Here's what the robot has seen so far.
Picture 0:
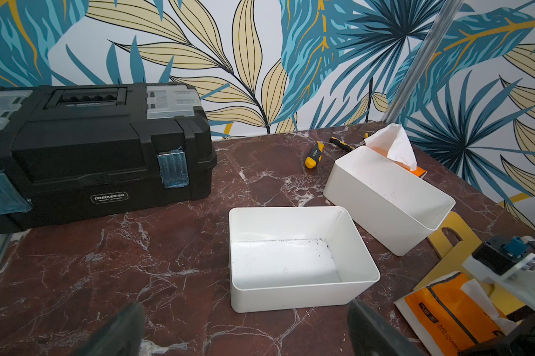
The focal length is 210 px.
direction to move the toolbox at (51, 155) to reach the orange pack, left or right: right
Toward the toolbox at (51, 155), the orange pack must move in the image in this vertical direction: up.
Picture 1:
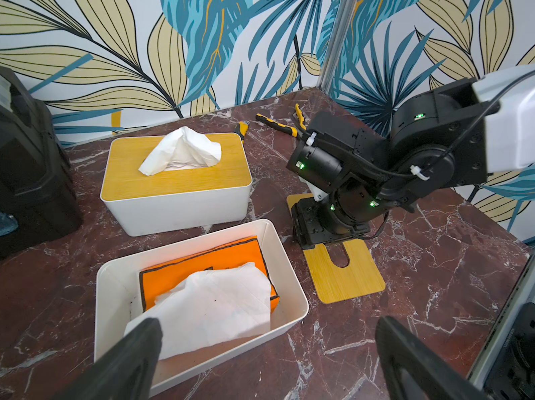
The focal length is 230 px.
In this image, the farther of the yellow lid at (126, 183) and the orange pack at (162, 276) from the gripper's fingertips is the yellow lid.
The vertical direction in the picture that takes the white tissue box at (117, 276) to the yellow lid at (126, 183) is up.
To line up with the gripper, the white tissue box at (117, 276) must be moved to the right in this image.
